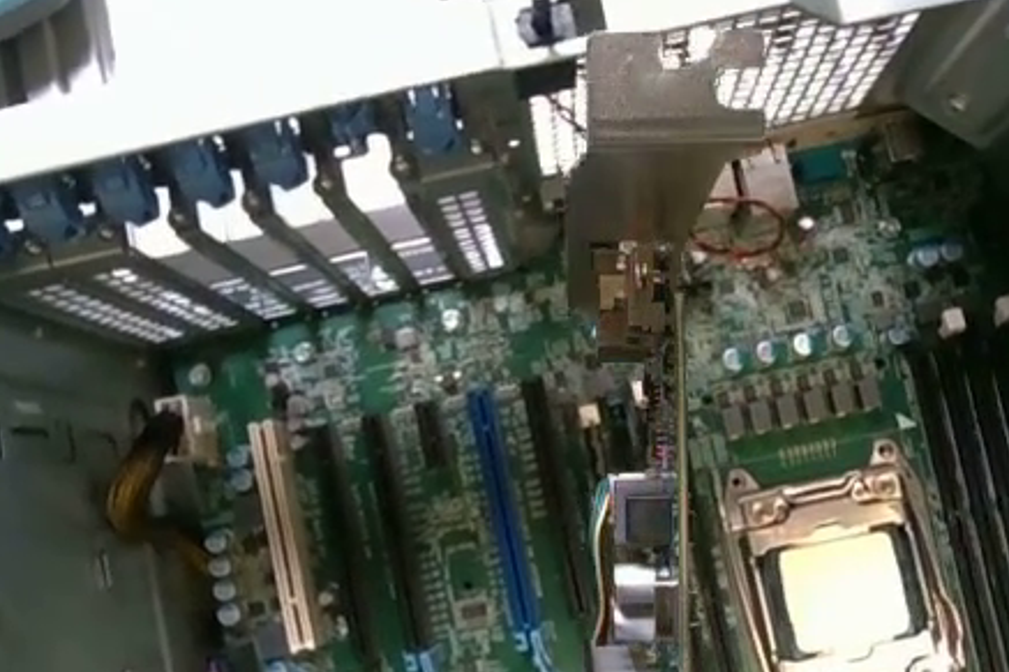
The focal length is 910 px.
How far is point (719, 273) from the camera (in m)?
0.347
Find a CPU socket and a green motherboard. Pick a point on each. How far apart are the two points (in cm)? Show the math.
CPU socket: at (832, 569), depth ≈ 33.1 cm
Green motherboard: at (398, 400), depth ≈ 35.0 cm
Difference in the image plane ≈ 17.3 cm
Depth difference = 35.0 - 33.1 = 1.9 cm
Distance = √(difference in the image plane² + depth difference²) = √(17.3² + 1.9²) = 17.4 cm
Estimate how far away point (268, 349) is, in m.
0.354
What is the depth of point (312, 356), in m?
0.352
